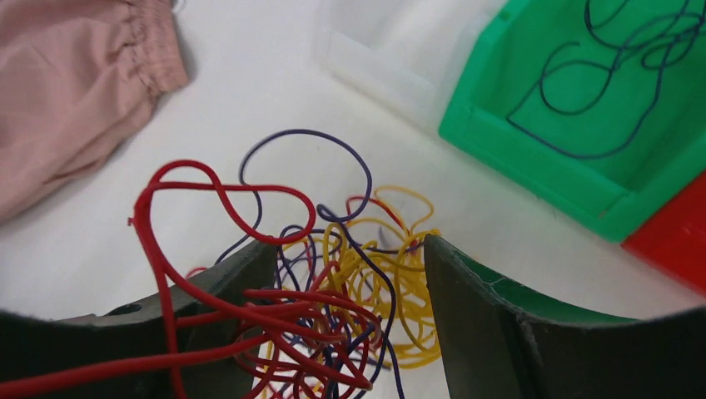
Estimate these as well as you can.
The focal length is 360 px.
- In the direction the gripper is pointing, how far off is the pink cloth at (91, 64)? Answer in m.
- The pink cloth at (91, 64) is 0.227 m ahead.
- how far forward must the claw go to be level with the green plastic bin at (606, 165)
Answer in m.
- Around 0.080 m to go.
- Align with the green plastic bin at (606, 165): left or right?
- The answer is right.
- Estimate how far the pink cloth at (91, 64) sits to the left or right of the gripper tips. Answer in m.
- Close to 0.241 m left.
